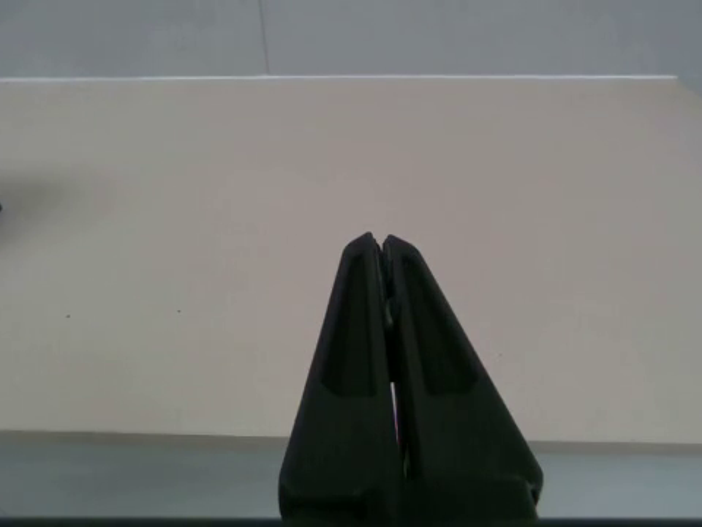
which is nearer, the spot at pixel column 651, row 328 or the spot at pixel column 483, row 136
the spot at pixel column 651, row 328

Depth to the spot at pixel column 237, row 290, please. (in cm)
around 38.5 cm

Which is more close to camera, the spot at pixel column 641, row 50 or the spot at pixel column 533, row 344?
the spot at pixel column 533, row 344

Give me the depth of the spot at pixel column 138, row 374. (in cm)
around 33.4 cm

